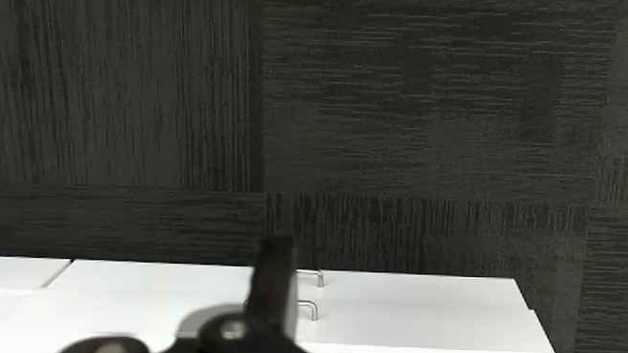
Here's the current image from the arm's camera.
(1) Is the spot at pixel (215, 57) nearer than 70 centimeters to the camera or not? Reply YES or NO.
Solution: NO.
(2) How far is the spot at pixel (433, 29) from me, looking through this camera? Reply in plain English.
Solution: 118.1 centimeters, roughly.
(3) What's the camera depth reading for the spot at pixel (604, 67)? Reply in plain English.
Solution: Close to 117.6 centimeters.
(4) How far is the spot at pixel (271, 68) from where the picture was taken? Reply in plain English.
Solution: About 122.1 centimeters.
(5) Can you see whether the spot at pixel (592, 9) or the spot at pixel (87, 348) is farther from the camera? Reply in plain English.
Solution: The spot at pixel (592, 9) is further away.
(6) I want to know how far the spot at pixel (265, 331) is from the camera. Reply in plain English.
Solution: Approximately 11.6 centimeters.
(7) The spot at pixel (433, 29) and the spot at pixel (271, 68): distance? Reply in plain English.
Solution: approx 28.5 centimeters
